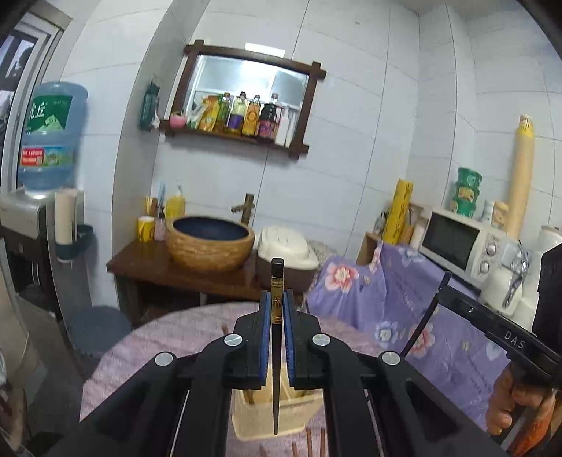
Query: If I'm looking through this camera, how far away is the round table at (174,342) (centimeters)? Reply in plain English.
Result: The distance from the camera to the round table at (174,342) is 44.4 centimeters.
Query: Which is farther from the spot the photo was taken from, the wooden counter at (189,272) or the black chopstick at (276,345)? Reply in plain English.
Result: Of the two, the wooden counter at (189,272) and the black chopstick at (276,345), the farther is the wooden counter.
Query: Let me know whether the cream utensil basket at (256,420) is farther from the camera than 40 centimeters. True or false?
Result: False.
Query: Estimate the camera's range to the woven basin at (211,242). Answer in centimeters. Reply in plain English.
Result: Looking through the camera, the woven basin at (211,242) is about 75.5 centimeters away.
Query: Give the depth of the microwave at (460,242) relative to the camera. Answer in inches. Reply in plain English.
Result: From the lens, the microwave at (460,242) is about 29.0 inches away.
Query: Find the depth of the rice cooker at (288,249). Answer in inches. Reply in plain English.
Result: The rice cooker at (288,249) is at a depth of 29.8 inches.
